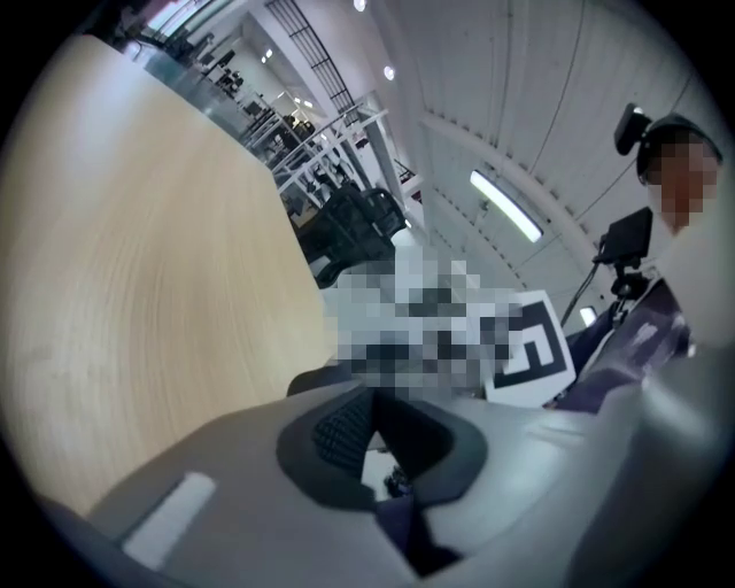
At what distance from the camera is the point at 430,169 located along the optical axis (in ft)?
10.085

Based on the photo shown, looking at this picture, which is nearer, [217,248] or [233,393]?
[233,393]

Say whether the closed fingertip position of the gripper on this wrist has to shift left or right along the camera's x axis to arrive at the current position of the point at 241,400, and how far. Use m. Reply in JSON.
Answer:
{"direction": "left", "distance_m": 0.127}

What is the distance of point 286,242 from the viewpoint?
0.391 m

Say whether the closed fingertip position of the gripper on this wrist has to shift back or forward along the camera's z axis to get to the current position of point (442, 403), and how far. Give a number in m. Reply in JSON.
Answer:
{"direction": "back", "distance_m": 0.040}

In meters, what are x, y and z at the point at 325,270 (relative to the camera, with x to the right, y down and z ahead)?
(-0.289, -0.140, 1.048)

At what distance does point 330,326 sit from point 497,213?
317.6cm

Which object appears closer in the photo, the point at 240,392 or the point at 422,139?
the point at 240,392

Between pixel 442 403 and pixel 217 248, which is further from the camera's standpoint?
pixel 217 248

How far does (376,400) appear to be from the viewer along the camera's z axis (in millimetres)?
96

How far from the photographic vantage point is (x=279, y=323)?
228 millimetres

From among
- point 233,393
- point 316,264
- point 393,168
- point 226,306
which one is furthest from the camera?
point 393,168

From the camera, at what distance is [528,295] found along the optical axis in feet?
0.329

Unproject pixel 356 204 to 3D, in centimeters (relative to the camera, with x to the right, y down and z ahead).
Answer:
(-7.4, -42.0, 76.9)

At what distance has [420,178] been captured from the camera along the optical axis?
327.4 cm

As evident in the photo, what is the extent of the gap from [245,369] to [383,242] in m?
0.895

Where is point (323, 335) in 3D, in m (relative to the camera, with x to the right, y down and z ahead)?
(-0.089, 0.079, 0.303)

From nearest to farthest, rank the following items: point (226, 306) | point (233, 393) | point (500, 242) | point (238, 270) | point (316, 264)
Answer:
point (233, 393), point (226, 306), point (238, 270), point (316, 264), point (500, 242)

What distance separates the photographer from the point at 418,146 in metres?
2.504

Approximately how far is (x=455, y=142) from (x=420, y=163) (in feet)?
3.542

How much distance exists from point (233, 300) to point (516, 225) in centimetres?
321.1

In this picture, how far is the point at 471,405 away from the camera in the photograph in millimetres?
62

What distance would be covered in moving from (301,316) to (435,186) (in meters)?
4.264

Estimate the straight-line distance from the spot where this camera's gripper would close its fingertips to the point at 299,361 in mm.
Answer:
157

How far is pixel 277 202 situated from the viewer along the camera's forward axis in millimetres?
485

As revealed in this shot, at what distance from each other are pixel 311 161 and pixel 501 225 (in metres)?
2.999

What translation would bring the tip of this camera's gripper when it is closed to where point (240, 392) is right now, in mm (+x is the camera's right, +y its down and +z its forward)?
(-131, 40, 15)
